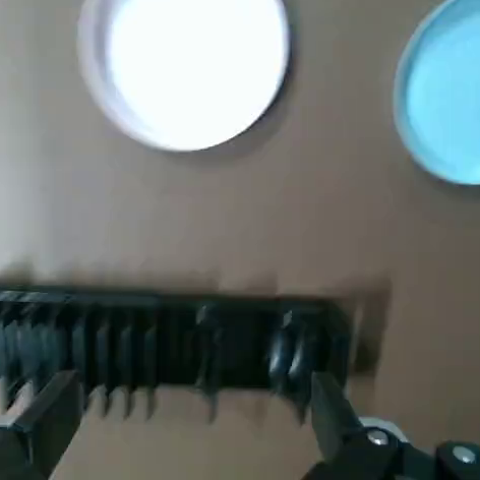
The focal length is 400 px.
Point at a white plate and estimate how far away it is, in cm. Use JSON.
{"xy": [186, 63], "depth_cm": 38.0}
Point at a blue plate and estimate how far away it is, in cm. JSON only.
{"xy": [473, 88], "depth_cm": 38.9}
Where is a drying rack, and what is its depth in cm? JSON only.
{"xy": [159, 344], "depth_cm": 43.3}
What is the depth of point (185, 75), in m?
0.382
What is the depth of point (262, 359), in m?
0.442
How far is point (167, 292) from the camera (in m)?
0.444
